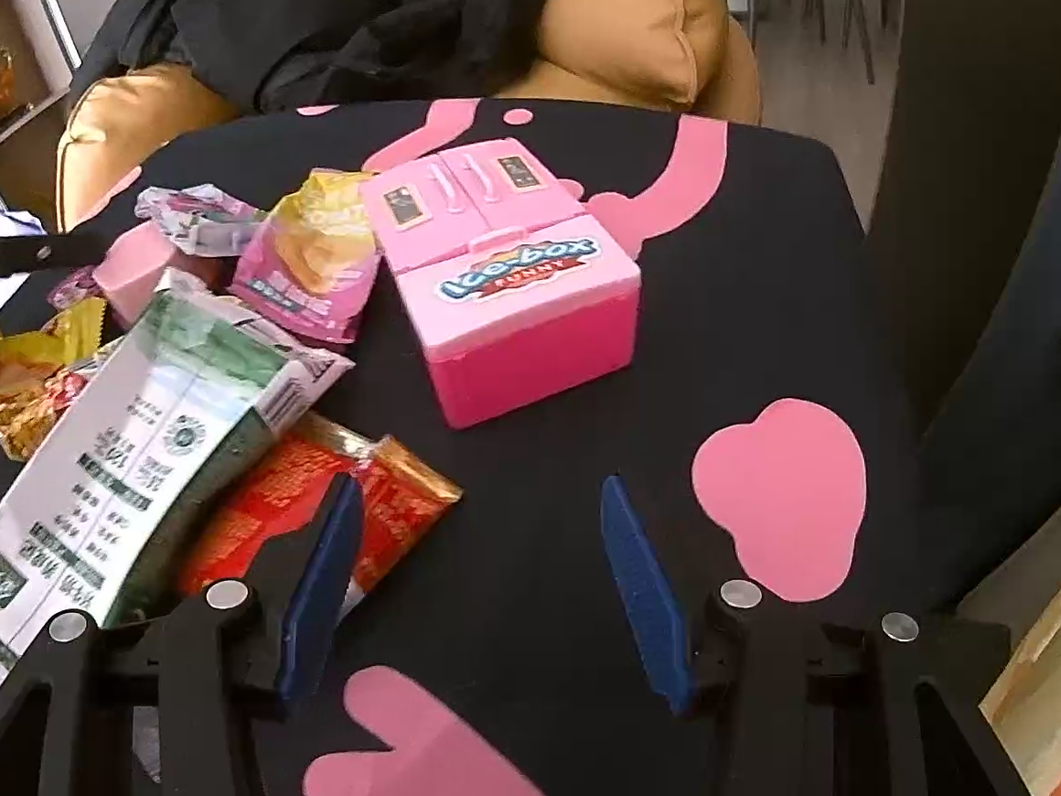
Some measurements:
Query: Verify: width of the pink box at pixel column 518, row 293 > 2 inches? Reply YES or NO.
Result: YES
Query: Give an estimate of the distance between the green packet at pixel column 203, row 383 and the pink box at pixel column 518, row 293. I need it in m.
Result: around 0.104 metres
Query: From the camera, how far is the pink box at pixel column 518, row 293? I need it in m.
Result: around 0.170 metres
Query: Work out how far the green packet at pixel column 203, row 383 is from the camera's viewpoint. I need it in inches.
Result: around 6.6 inches
